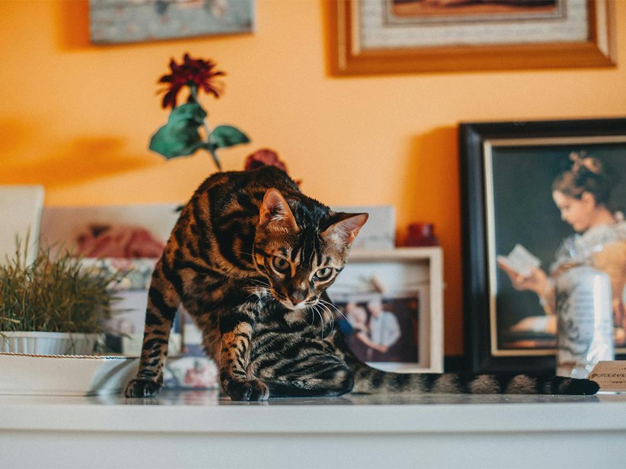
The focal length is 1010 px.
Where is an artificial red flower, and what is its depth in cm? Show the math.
Position in the image: (189, 78)
Endpoints: (159, 91), (223, 72)
Apparent size = sqrt((223 - 159)^2 + (91 - 72)^2) = 67 px
Physical size ≈ 9.1 cm
Depth = focal length * physical size / apparent size = 1010 * 9.1 / 67 = 137.2 cm
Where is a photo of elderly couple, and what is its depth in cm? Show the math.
Position in the image: (382, 327)
Endpoints: (335, 303), (417, 341)
Apparent size = sqrt((417 - 335)^2 + (341 - 303)^2) = 90 px
Physical size ≈ 12.6 cm
Depth = focal length * physical size / apparent size = 1010 * 12.6 / 90 = 141.4 cm
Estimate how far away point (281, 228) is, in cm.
109.6
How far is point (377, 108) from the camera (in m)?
1.483
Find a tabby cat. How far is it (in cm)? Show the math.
Position in the image: (279, 297)
Endpoints: (166, 245), (595, 391)
Apparent size = sqrt((595 - 166)^2 + (391 - 245)^2) = 453 px
Physical size ≈ 51.8 cm
Depth = focal length * physical size / apparent size = 1010 * 51.8 / 453 = 115.5 cm
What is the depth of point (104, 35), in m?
1.506
